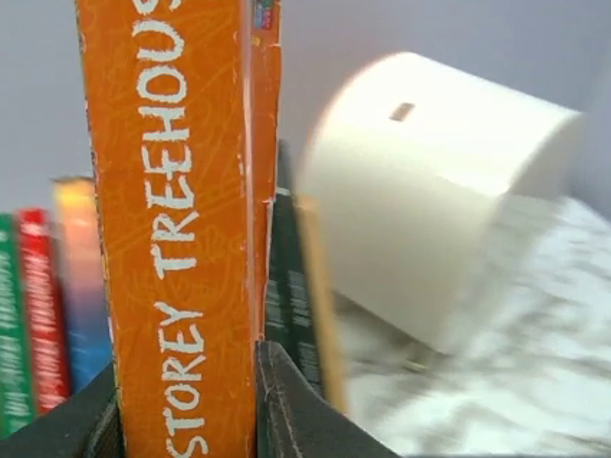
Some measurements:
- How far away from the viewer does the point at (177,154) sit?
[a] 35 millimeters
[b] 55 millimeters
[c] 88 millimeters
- [c] 88 millimeters
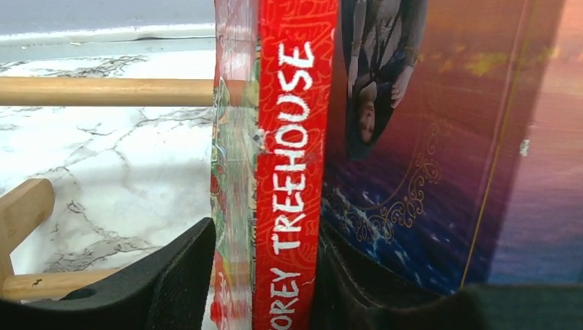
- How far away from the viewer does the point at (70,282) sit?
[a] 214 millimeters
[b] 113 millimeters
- [a] 214 millimeters
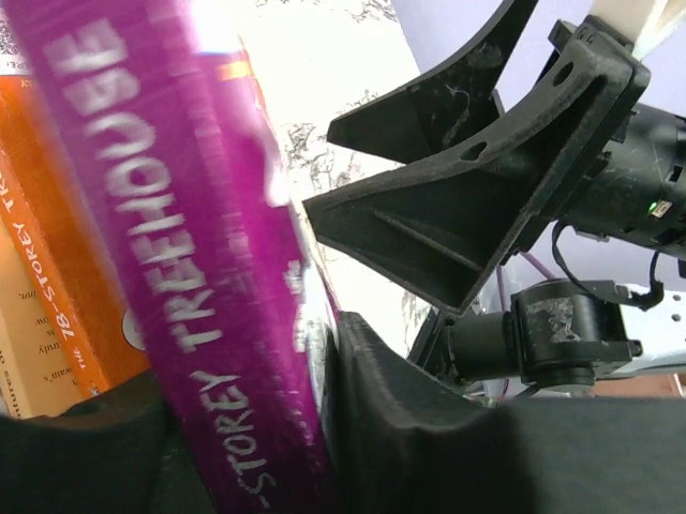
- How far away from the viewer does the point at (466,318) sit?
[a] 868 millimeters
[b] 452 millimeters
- [b] 452 millimeters
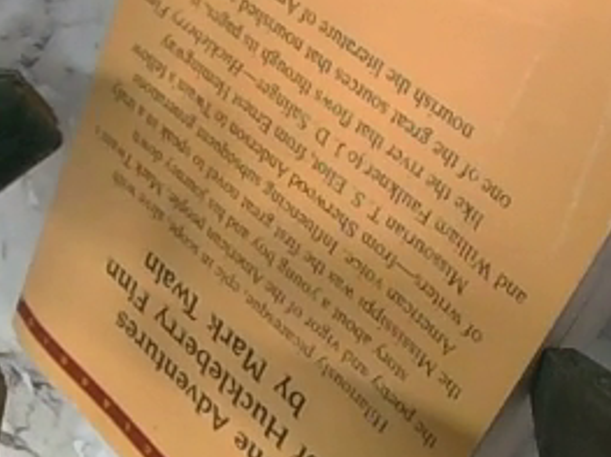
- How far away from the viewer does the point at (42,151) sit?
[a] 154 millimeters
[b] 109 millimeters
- [a] 154 millimeters
